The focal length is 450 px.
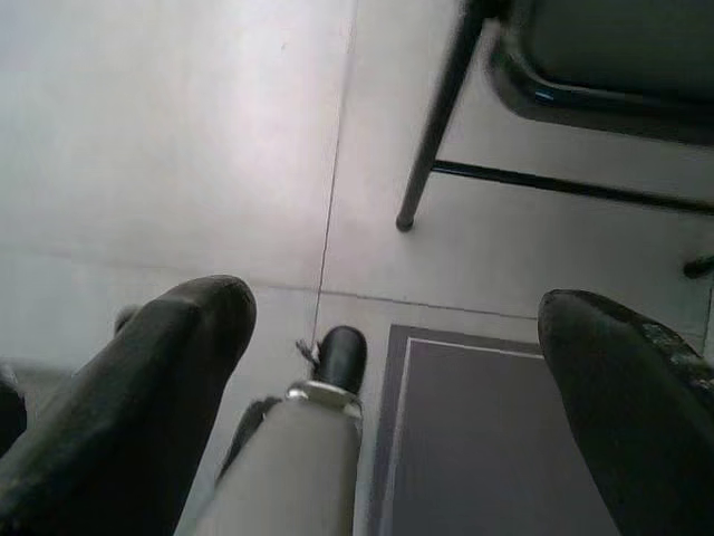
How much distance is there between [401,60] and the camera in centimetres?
64.1

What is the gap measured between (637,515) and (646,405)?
0.69 inches

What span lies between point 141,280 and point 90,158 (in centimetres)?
19.4

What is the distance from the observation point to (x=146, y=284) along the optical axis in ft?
2.151

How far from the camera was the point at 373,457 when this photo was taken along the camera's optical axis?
2.097 ft

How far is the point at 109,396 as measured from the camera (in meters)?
0.057

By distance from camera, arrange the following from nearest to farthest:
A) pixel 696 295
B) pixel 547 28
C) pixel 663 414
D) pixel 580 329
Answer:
pixel 663 414, pixel 580 329, pixel 547 28, pixel 696 295

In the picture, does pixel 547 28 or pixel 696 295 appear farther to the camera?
pixel 696 295

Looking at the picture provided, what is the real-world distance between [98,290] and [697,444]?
28.91 inches

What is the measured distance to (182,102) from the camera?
65.3 cm

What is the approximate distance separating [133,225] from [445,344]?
48.3 cm

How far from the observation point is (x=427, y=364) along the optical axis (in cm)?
63.9

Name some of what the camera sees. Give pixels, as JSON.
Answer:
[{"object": "dark mat", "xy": [491, 437]}]

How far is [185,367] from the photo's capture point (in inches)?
2.73

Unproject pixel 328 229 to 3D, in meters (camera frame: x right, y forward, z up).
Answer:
(-0.041, 0.646, 0.047)

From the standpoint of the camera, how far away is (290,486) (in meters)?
0.202

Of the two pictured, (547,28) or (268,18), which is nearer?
(547,28)

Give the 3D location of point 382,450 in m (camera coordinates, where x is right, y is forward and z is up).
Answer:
(0.035, 0.639, -0.266)
